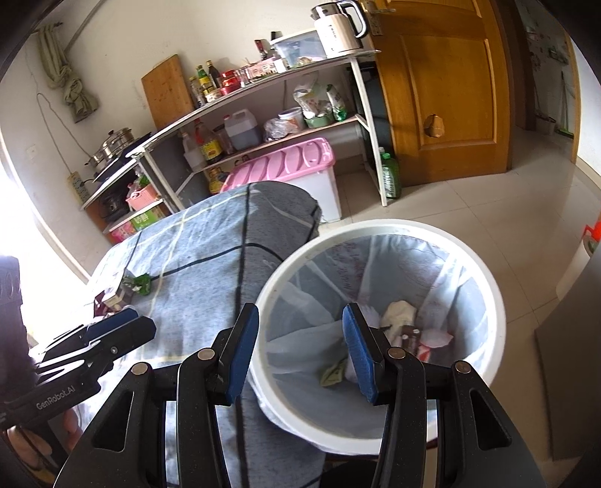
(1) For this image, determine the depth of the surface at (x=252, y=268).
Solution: approx. 290 mm
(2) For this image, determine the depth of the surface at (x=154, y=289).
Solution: approx. 320 mm
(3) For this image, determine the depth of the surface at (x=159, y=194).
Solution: approx. 990 mm
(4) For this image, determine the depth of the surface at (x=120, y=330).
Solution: approx. 113 mm
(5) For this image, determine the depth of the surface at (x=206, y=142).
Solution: approx. 1106 mm
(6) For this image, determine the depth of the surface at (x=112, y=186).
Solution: approx. 1066 mm
